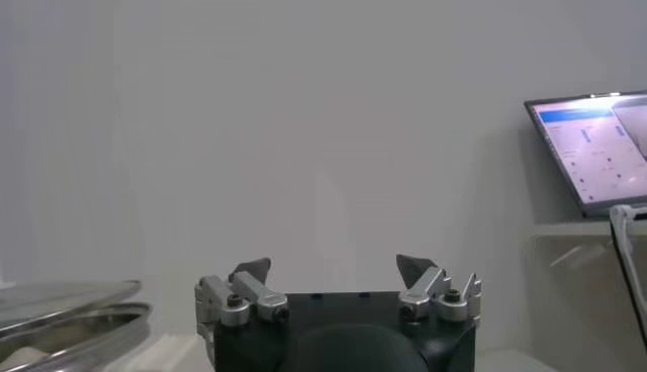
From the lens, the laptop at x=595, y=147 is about 63.4 cm away.
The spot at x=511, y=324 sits 63.6 cm from the camera.
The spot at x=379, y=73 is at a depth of 67.3 cm.
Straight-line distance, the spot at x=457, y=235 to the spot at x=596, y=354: 35.4 cm.
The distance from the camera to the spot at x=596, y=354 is 63.9 cm.
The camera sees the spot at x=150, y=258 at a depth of 59.7 cm.
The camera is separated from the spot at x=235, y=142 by 63.1 cm.
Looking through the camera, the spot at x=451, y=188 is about 65.9 cm away.
